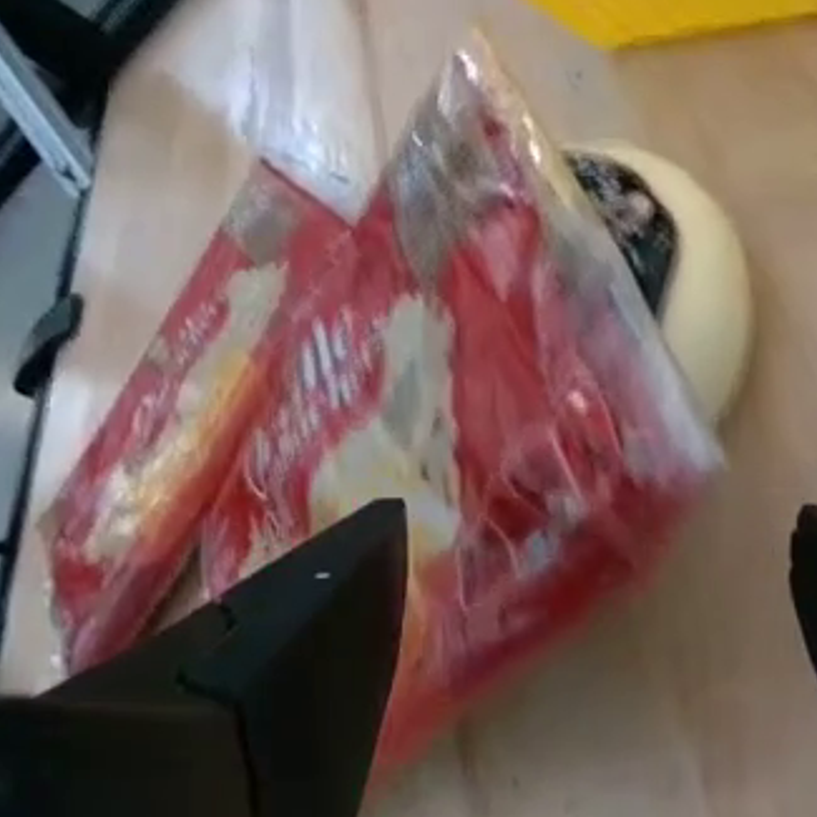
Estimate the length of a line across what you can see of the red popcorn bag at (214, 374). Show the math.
Physical span: about 15.9 cm
Opposite edges: (58, 630), (319, 204)
Span in pixels = sqrt((319 - 58)^2 + (630 - 204)^2) = 500 px
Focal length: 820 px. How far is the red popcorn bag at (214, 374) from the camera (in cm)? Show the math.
Depth = focal length * physical span / span in pixels = 820 * 15.9 / 500 = 26.1 cm
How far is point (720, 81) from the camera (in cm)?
18.4
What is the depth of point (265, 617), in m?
0.071
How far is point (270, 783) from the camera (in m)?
0.064
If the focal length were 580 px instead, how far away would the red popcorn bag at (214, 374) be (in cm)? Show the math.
Depth = focal length * physical span / span in pixels = 580 * 15.9 / 500 = 18.4 cm
